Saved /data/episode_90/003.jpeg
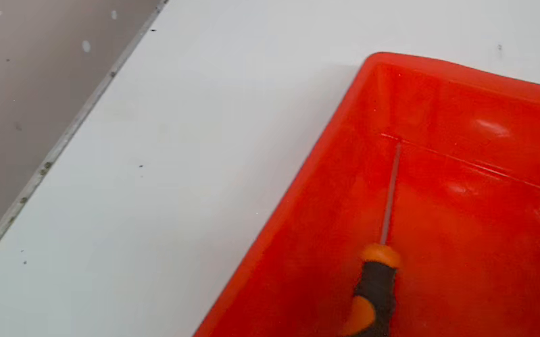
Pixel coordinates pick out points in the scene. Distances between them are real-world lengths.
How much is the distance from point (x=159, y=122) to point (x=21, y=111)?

The vector from point (x=159, y=122) to point (x=21, y=111) has a length of 5.3 in.

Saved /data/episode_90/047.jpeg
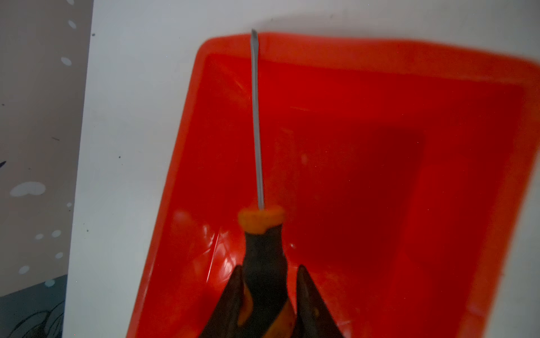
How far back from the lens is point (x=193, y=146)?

In this image, the depth of point (x=193, y=146) is roughly 4.0 in.

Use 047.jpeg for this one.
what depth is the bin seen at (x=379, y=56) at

By my estimate, the bin seen at (x=379, y=56) is 2.8 in from the camera.

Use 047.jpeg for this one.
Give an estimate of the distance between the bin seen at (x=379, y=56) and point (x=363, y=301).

Straight-line distance, the bin seen at (x=379, y=56) to point (x=363, y=301): 5.0 in.

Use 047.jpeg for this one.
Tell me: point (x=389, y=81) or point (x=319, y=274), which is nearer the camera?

Of the two, point (x=389, y=81) and point (x=319, y=274), the one nearest the camera is point (x=389, y=81).

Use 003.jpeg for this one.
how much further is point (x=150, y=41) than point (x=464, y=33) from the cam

Relative to point (x=464, y=33), point (x=150, y=41) is further back by 2.8 in.

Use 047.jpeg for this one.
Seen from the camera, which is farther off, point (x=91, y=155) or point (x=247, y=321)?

Of point (x=91, y=155) and point (x=247, y=321), the one farther from the camera is point (x=91, y=155).

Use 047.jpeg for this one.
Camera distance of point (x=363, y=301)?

The distance between the lens and point (x=363, y=301) is 4.6 in.

